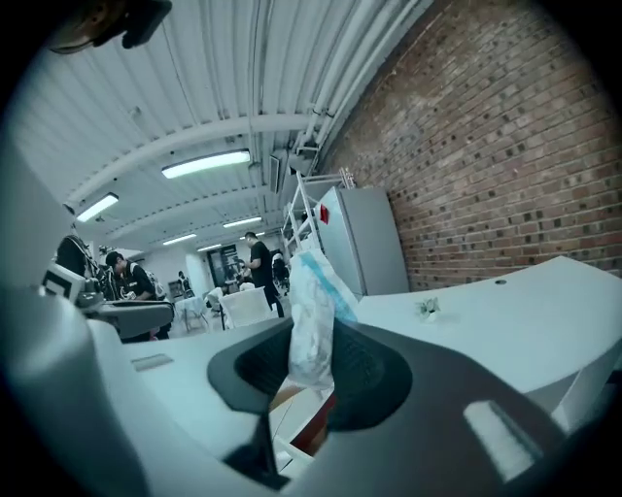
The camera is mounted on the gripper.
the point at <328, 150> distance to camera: 2.07m
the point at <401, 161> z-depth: 1.07m
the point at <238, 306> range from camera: 1.36m
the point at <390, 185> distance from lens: 1.28m
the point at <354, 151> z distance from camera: 1.58m
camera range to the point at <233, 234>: 4.76m
